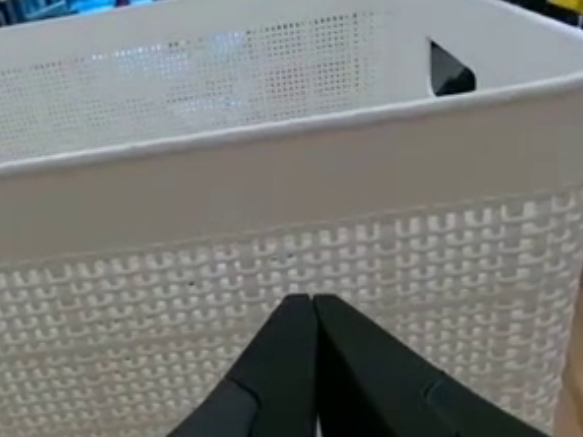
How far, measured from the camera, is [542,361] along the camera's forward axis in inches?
6.48

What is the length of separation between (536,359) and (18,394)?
0.130 meters

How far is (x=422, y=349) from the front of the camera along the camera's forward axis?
0.159m

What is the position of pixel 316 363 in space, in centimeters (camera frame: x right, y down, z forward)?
(0.3, 1.9, 8.4)

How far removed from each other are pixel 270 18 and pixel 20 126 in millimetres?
177

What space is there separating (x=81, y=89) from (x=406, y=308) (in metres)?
0.314

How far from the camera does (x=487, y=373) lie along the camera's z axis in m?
0.164

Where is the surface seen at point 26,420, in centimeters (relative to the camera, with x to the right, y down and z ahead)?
(-6.9, 5.2, 16.2)

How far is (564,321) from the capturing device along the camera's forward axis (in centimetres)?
16.0

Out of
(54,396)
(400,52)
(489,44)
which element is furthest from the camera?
(400,52)

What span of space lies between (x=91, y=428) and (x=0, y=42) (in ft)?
1.022

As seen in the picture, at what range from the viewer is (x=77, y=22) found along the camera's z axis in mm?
389

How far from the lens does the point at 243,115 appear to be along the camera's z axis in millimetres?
408

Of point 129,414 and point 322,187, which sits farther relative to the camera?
point 129,414

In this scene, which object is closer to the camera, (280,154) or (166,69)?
(280,154)

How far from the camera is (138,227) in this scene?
13.6 cm

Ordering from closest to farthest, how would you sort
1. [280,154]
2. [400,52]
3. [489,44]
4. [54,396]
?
[280,154]
[54,396]
[489,44]
[400,52]

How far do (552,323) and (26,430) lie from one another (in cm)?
13.6

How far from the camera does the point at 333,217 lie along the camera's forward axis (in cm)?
13.8

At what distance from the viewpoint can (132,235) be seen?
13.7cm

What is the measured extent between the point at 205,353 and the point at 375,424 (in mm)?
90

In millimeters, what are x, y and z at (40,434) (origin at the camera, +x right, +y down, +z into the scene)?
(-66, 57, 164)

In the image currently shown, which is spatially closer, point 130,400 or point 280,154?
point 280,154
